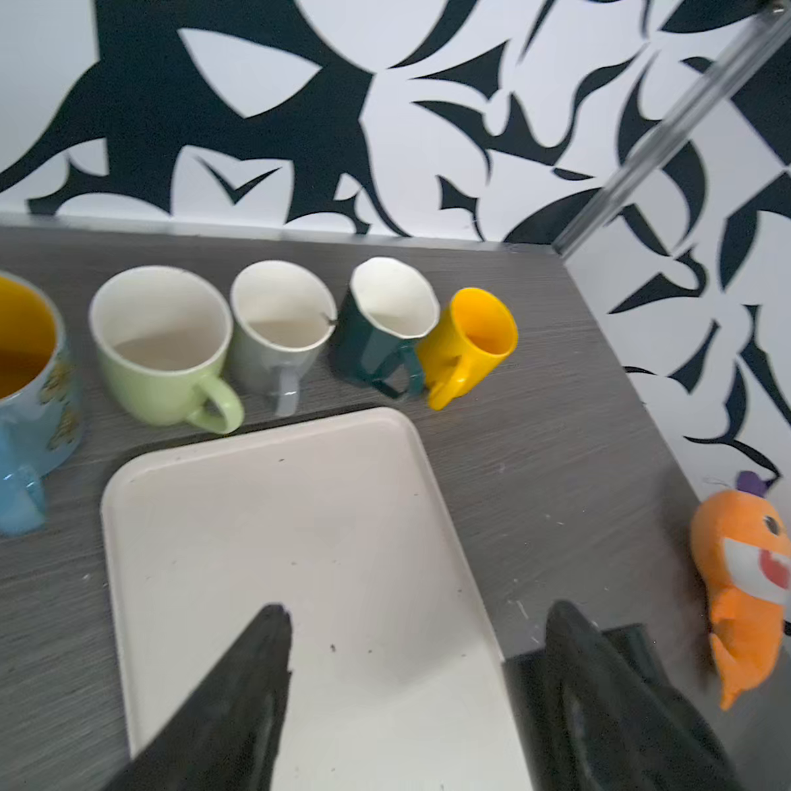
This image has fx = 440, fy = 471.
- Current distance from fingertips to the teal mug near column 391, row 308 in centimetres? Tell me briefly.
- I estimate 36.2 cm.
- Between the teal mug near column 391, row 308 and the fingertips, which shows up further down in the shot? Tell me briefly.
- In the shot, the fingertips appear further down.
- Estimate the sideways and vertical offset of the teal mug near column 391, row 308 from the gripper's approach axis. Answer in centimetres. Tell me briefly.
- Move 1.7 cm left and 5.1 cm down.
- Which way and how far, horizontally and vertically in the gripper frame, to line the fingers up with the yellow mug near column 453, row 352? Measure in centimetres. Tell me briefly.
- Go 4.4 cm right and 9.2 cm down.
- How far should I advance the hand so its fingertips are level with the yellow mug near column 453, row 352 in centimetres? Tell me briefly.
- Around 34.9 cm to go.
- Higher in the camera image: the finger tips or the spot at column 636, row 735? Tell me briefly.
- In the camera image, the finger tips appear higher than the spot at column 636, row 735.
